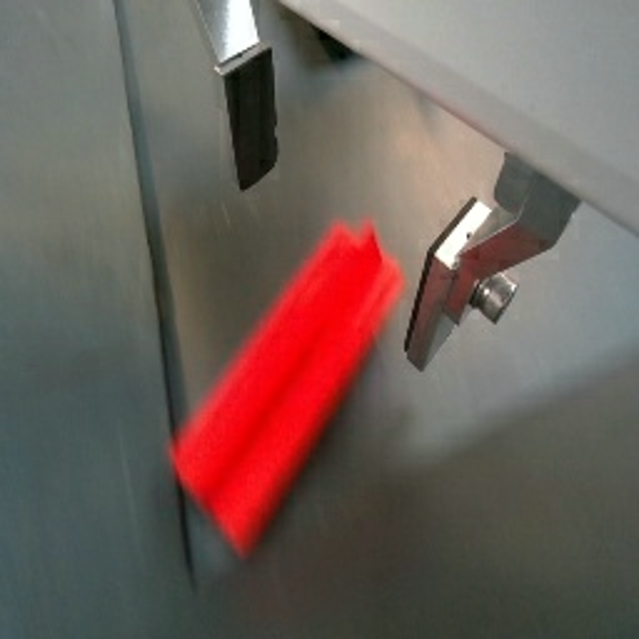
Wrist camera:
With the spot at (210, 26) as zero, what's the depth of the spot at (71, 250), in inches? Tell me briefly. The spot at (71, 250) sits deeper in the scene than the spot at (210, 26), by 1.6in.
the camera and the spot at (410, 63) less than 5.1in apart? Answer yes or no. Yes.
Not the pixel distance, the real one: how far is the spot at (398, 505) from the spot at (51, 403), in inches? Tell me briefly. The distance from the spot at (398, 505) to the spot at (51, 403) is 4.6in.
Depth reading at the spot at (560, 355), in inches? Tell me briefly. The spot at (560, 355) is at a depth of 6.6in.
How far is it from the spot at (71, 250) over to the spot at (210, 26), in inches? Tell me briefly. The vector from the spot at (71, 250) to the spot at (210, 26) has a length of 3.7in.
How far off is the spot at (398, 505) from whoever took this picture, in inches? Tell me briefly. The spot at (398, 505) is at a depth of 5.0in.
Judge whether the spot at (595, 473) lies more than 3.3in away from the camera. Answer yes or no. Yes.
What depth would a depth sensor at the camera report for the spot at (51, 403), in inches? Tell me briefly. The camera is separated from the spot at (51, 403) by 5.0in.
